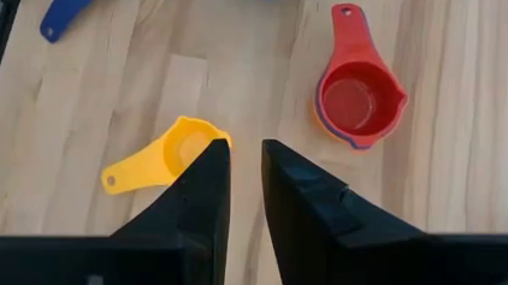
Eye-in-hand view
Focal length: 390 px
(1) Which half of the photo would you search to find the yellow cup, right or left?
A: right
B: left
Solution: B: left
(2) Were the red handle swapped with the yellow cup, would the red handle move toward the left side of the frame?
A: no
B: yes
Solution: B: yes
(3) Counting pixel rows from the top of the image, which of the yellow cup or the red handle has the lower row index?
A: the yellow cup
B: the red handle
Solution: B: the red handle
